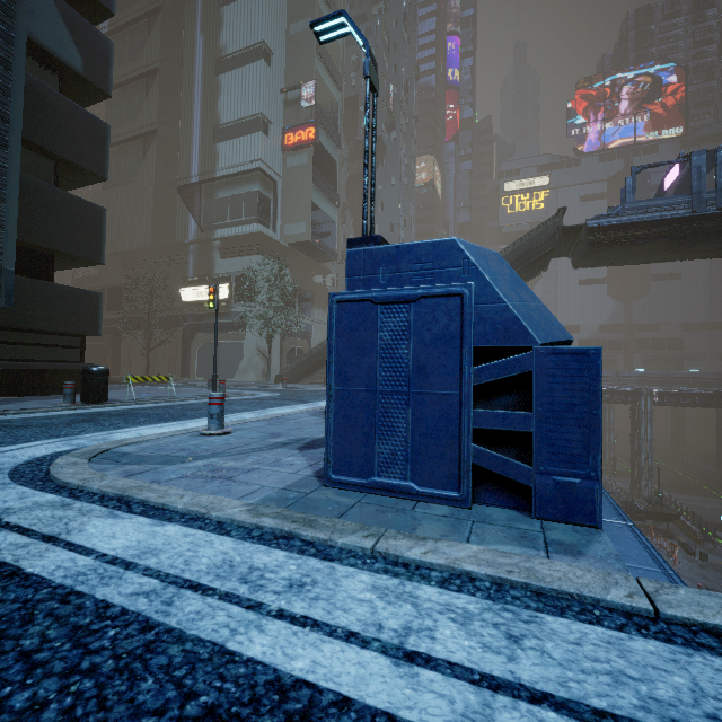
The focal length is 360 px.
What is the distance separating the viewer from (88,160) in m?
12.2

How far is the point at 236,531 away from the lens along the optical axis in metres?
2.22

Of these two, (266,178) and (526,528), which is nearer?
(526,528)

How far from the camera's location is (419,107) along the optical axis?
7469cm

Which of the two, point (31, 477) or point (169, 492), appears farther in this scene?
point (31, 477)

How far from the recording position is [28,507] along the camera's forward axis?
8.10 ft

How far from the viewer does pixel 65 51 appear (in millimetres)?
11516

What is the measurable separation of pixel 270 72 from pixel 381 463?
37890mm

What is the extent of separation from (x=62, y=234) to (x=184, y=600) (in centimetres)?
1419

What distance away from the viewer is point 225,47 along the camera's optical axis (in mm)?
30984

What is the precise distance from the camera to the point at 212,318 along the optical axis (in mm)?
30656

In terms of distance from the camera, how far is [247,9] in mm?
30203

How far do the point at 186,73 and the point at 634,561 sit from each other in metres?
44.3

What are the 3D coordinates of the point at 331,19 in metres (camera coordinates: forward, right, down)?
(6.02, -0.50, -5.69)

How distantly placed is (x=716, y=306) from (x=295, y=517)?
3740 inches

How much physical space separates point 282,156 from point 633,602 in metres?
36.9

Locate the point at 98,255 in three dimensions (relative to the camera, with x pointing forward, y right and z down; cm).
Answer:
(1249, -908, -365)

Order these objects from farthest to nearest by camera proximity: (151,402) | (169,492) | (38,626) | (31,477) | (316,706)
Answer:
(151,402), (31,477), (169,492), (38,626), (316,706)

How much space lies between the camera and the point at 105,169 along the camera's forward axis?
1267 cm

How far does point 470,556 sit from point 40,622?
1.86 metres

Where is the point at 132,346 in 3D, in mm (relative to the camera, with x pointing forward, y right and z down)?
(34094, -21575, -1332)

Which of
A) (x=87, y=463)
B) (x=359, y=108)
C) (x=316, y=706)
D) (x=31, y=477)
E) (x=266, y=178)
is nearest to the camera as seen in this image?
(x=316, y=706)

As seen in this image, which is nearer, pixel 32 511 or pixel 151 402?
pixel 32 511
